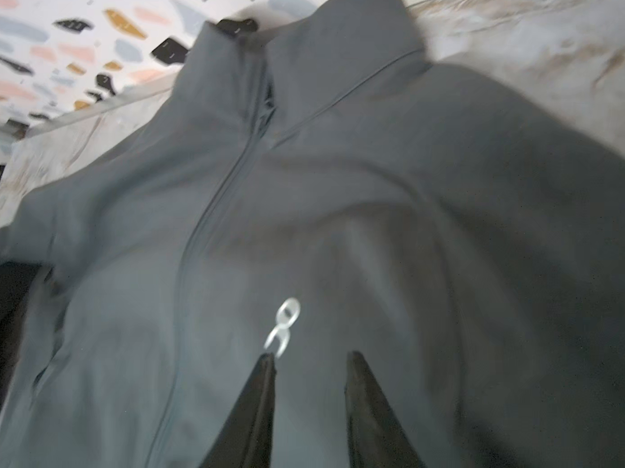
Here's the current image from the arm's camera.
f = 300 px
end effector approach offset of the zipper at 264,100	0.174m
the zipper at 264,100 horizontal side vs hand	Left
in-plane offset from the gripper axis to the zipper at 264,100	Left 0.032m and up 0.044m
